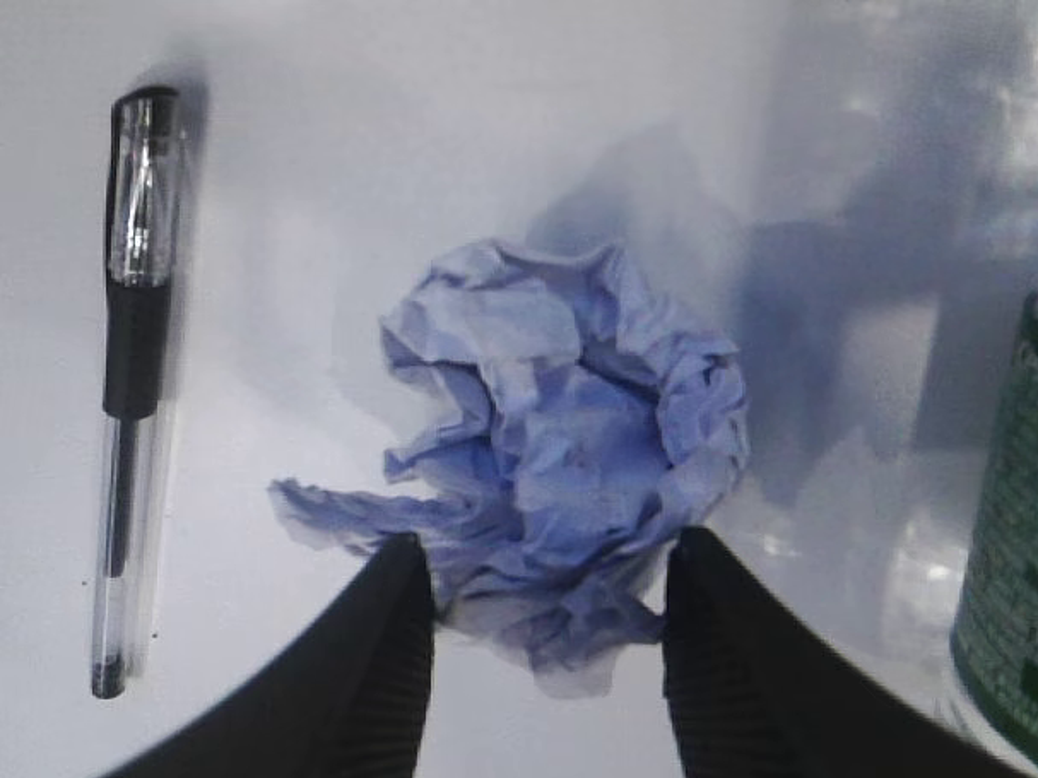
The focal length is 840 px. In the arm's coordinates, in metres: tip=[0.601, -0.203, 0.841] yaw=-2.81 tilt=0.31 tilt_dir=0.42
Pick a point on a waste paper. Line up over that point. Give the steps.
Waste paper: pixel (573, 462)
Where the gripper would land: (542, 554)
Gap right in the picture ≈ 0.004 m
Gap up in the picture ≈ 0.014 m
Picture right, in the arm's axes = (cos(yaw), sin(yaw)) = (cos(-2.81), sin(-2.81)) = (-0.946, -0.326)
Picture up, in the arm's axes = (-sin(yaw), cos(yaw)) = (0.326, -0.946)
Move = gap right × picture right + gap up × picture up = 0.004 × (-0.946, -0.326) + 0.014 × (0.326, -0.946) = (0.001, -0.015) m
Target = tip + move = (0.601, -0.203) + (0.001, -0.015) = (0.602, -0.218) m
Distance to move = √(0.001² + (-0.015)²) = 0.015 m
Lined up before the move (within 0.02 m)? 0.015 < 0.02, so yes
